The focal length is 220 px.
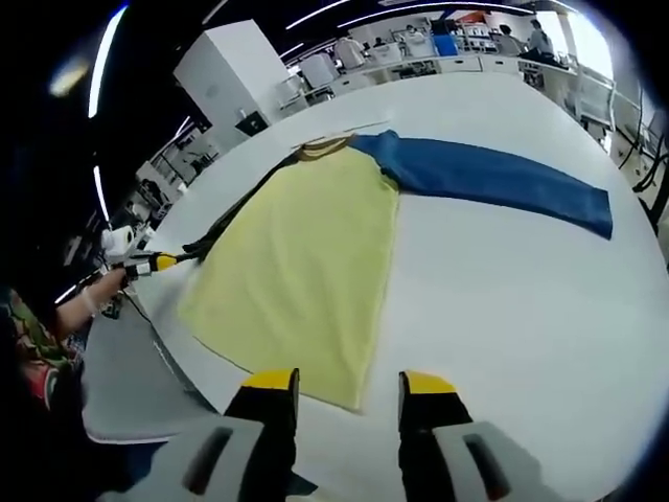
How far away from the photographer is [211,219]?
0.490m

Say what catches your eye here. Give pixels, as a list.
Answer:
- blue bin (445, 45)
- big white cabinet (235, 68)

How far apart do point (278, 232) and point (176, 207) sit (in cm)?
136.1

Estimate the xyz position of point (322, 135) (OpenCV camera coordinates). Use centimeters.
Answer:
(-5.7, -33.8, 49.3)

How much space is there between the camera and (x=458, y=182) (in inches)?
8.19

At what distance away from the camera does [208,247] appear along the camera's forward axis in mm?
380

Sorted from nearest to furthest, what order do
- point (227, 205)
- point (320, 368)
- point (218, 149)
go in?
point (320, 368)
point (227, 205)
point (218, 149)

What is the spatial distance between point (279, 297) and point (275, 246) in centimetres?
8.2

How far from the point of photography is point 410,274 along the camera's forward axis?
0.174 m

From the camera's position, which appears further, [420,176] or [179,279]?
[179,279]

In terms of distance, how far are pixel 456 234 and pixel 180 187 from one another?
6.234 ft

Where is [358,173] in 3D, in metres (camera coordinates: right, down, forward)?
(0.019, -0.133, 0.292)

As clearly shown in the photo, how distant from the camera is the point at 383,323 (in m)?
0.159

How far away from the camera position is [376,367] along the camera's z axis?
0.142m

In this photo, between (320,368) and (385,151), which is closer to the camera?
(320,368)

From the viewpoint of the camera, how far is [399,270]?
180 millimetres

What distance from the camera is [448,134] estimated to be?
27.5 centimetres

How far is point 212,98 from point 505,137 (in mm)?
3467
